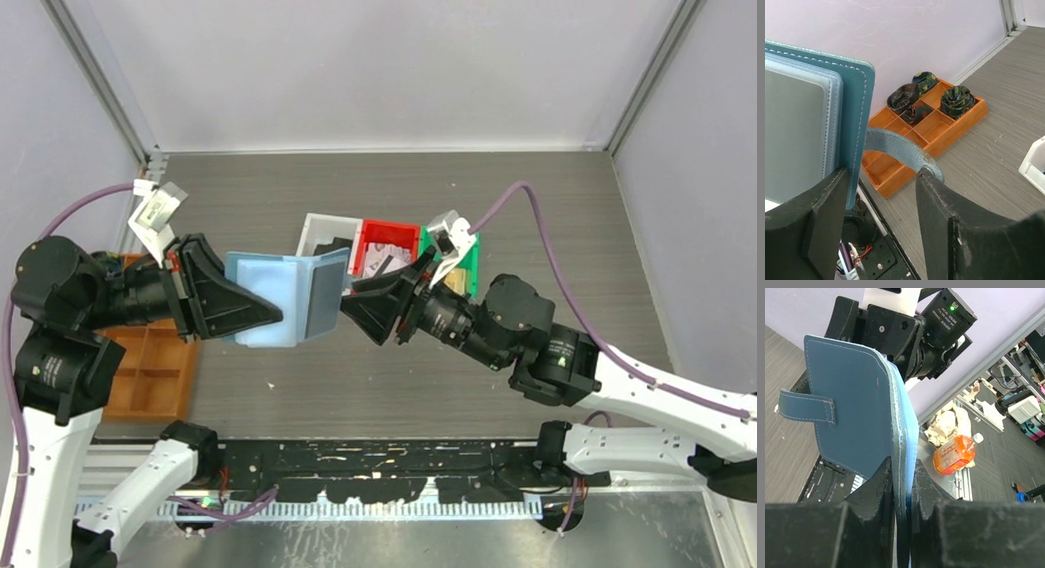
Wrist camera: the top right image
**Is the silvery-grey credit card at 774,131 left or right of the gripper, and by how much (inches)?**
2.2 in to the left

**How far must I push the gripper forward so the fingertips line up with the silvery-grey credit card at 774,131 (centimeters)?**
0.9 cm

